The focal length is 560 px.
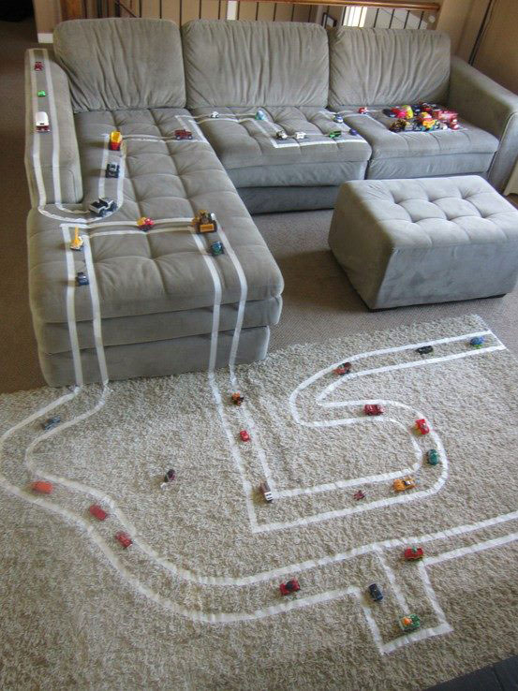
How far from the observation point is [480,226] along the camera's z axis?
252 centimetres

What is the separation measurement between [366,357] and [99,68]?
203 cm

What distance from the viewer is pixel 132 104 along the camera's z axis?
303 centimetres

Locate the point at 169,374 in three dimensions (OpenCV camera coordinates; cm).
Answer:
(-35, 11, 216)

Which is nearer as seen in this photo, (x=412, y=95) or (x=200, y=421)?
(x=200, y=421)

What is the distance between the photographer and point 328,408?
213cm

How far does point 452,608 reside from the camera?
163 cm

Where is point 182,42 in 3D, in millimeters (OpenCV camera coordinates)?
(-417, -1646, 3045)

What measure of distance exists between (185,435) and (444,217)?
5.14 feet

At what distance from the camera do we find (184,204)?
2338 mm

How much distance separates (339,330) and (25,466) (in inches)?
54.4

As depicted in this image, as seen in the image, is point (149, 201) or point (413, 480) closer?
point (413, 480)

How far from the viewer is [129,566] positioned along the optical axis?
5.31ft

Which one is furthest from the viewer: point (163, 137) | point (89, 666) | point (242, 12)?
point (242, 12)

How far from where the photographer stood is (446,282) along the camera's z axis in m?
2.58

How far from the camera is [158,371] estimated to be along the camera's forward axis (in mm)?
2133

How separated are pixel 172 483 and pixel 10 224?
5.61 ft

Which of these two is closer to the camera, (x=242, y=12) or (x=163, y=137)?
(x=163, y=137)

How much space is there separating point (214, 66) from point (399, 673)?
2967mm

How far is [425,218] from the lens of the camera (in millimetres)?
2547

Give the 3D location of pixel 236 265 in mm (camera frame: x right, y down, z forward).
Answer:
(-81, -290, 2031)

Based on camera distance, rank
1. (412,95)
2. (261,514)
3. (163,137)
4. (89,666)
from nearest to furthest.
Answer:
1. (89,666)
2. (261,514)
3. (163,137)
4. (412,95)

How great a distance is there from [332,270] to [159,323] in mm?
1130
